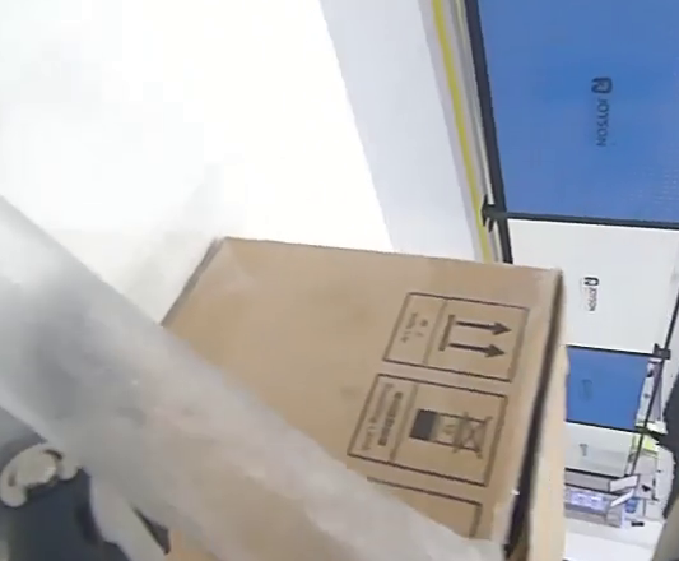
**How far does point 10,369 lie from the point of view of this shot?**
about 9 centimetres

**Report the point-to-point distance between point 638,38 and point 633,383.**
about 262 centimetres

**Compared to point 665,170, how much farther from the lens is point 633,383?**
about 140 centimetres

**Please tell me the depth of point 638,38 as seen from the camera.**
about 223 centimetres

